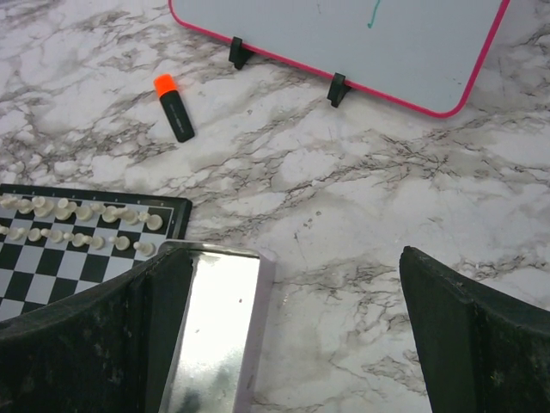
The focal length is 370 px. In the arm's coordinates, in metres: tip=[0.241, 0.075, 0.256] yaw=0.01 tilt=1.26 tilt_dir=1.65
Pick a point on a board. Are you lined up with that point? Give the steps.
Board: at (21, 274)
Going straight down, the gripper lands at: (348, 317)
Gap right in the picture ≈ -0.383 m
Gap up in the picture ≈ 0.054 m
Picture right, in the arm's axes = (cos(yaw), sin(yaw)) = (cos(0.01), sin(0.01)) = (1.000, 0.010)
Picture up, in the arm's axes = (-sin(yaw), cos(yaw)) = (-0.010, 1.000)
Move = gap right · picture right + gap up · picture up = -0.383 · (1.000, 0.010) + 0.054 · (-0.010, 1.000) = (-0.384, 0.050) m
Target = tip + move = (0.241, 0.075) + (-0.384, 0.050) = (-0.143, 0.125) m
Distance to move = √((-0.384)² + 0.050²) = 0.387 m
Lined up (within 0.02 m)? 0.387 ≥ 0.02, so no
